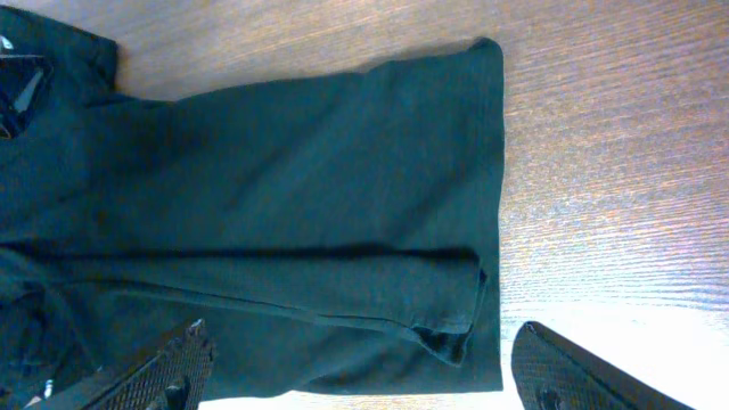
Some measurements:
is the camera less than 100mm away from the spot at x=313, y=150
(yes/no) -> No.
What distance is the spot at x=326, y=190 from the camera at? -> Approx. 313mm.
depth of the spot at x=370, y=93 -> Approx. 306mm.
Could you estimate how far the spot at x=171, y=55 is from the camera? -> Approx. 355mm.
